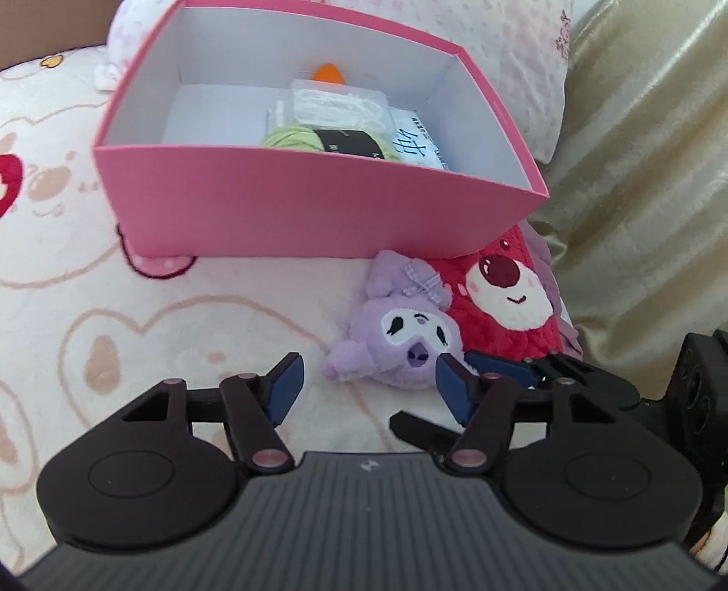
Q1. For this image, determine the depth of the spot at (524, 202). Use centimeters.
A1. 22.0 cm

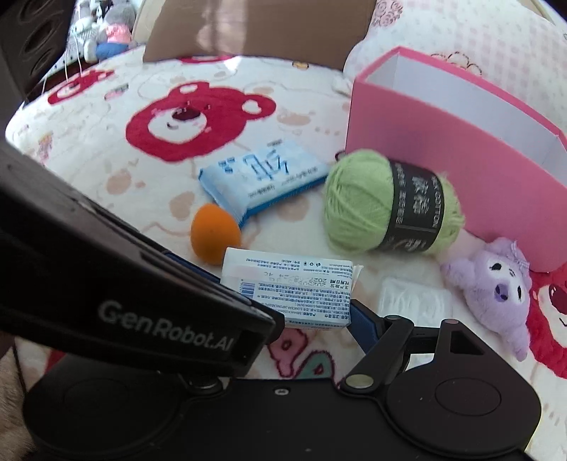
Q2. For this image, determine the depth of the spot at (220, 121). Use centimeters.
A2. 34.4 cm

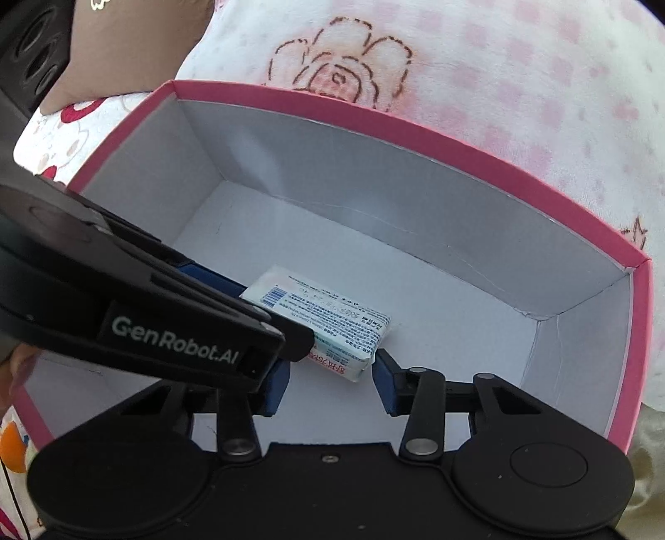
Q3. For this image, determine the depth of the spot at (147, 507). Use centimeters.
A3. 3.5 cm

